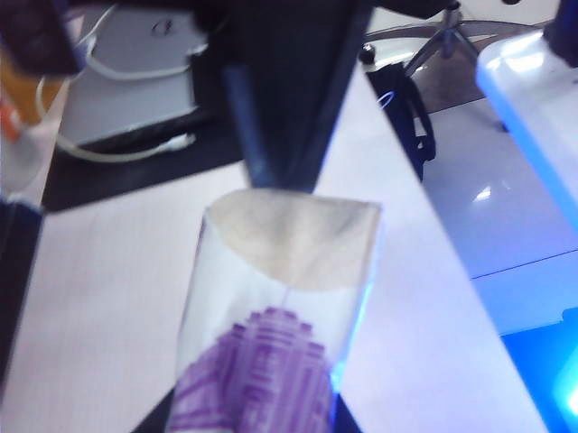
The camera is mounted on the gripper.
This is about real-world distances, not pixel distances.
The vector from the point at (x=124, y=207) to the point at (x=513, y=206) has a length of 42.6 in.
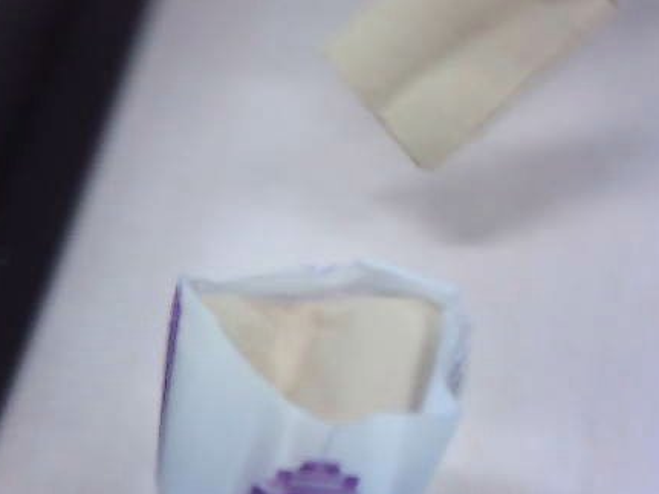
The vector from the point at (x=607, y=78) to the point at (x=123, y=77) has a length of 7.8 in.
